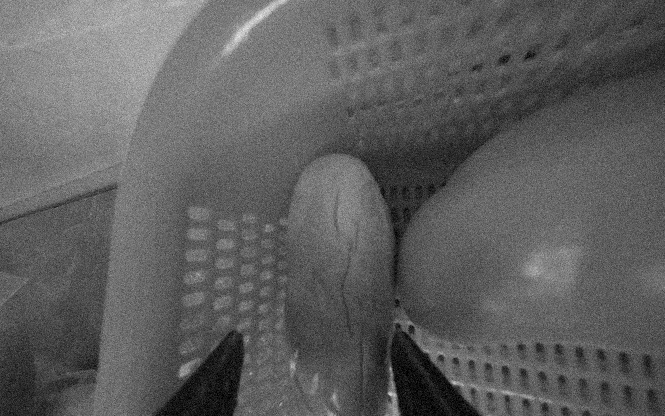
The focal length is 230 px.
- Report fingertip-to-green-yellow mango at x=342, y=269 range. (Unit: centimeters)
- Roughly 3.3 cm
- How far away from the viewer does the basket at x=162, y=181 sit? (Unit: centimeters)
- Roughly 7.7 cm
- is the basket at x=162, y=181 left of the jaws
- Yes
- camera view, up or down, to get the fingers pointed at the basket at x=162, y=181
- Up
